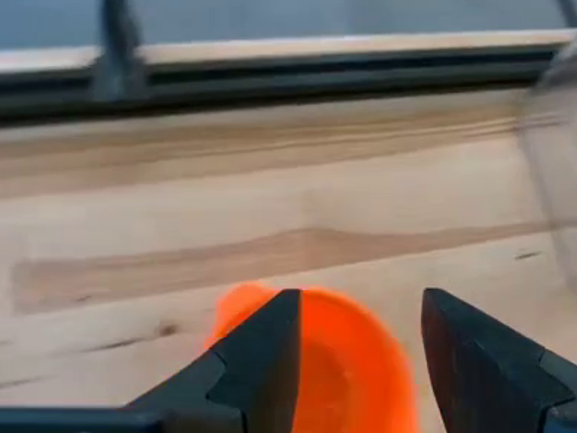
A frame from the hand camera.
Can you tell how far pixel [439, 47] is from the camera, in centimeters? It's about 28.3 cm away.
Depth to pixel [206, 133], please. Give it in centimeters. 26.3 cm or so.
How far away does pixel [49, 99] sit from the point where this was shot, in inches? It's about 9.5 in away.
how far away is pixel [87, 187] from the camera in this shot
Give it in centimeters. Somewhere near 24.5 cm.
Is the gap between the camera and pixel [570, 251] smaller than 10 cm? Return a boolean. false
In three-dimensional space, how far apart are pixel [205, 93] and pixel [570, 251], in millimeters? I'd say 227 mm.
